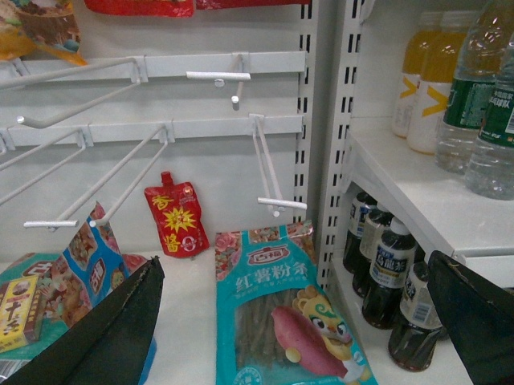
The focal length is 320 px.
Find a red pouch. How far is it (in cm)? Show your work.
Pixel: (175, 208)
Edge pixels: (156, 221), (199, 207)
Size in pixels = sqrt((199 - 156)^2 + (221 - 207)^2) = 45 px
True size ≈ 8.8 cm
Depth = focal length * true size / size in pixels = 320 * 8.8 / 45 = 62.6 cm
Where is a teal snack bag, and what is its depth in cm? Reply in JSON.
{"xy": [283, 336], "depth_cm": 43.5}
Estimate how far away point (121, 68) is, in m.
0.46
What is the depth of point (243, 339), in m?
0.45
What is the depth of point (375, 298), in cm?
53.8
